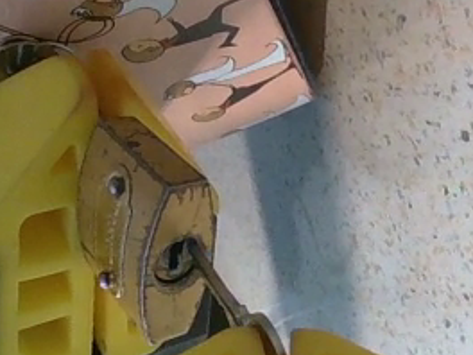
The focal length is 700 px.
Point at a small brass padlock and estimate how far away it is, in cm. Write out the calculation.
Pixel: (149, 232)
Edges: (146, 128), (146, 345)
Size in pixels = 345 - 128 = 217 px
Physical size ~ 3.5 cm
Depth = focal length * physical size / size in pixels = 700 * 3.5 / 217 = 11.3 cm
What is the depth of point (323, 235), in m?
0.311
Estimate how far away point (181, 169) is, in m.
0.108
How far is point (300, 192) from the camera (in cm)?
33.0
